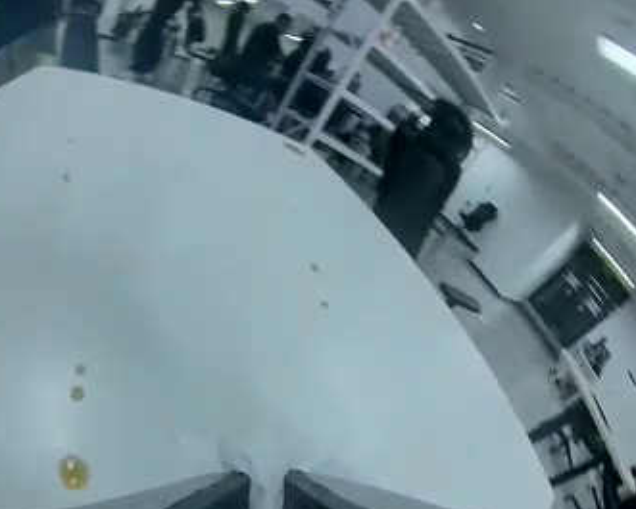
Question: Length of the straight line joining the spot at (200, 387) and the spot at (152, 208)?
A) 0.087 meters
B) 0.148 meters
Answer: B)

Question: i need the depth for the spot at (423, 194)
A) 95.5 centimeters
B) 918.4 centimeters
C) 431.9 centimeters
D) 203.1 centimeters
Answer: A)

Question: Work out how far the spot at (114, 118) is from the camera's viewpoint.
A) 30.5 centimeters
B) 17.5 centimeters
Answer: A)

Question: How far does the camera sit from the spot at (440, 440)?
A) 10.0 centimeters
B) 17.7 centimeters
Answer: B)

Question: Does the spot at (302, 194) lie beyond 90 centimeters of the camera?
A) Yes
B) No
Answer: B)

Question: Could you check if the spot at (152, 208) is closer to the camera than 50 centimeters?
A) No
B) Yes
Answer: B)

